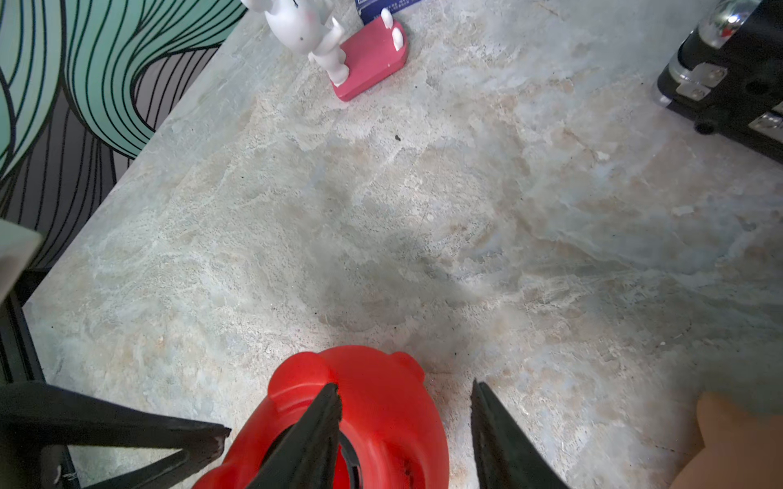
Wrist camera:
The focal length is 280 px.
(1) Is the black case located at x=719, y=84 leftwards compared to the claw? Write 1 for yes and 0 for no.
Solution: 0
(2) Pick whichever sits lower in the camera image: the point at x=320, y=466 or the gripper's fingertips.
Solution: the point at x=320, y=466
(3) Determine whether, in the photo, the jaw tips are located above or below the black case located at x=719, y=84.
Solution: below
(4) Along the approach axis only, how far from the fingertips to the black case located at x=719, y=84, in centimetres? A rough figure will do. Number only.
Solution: 10
